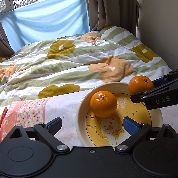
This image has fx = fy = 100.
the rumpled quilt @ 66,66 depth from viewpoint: 680mm
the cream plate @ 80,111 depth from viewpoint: 224mm
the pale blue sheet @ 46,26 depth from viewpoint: 1077mm
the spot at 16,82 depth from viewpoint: 648mm
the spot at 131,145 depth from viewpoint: 59mm
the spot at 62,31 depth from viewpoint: 1183mm
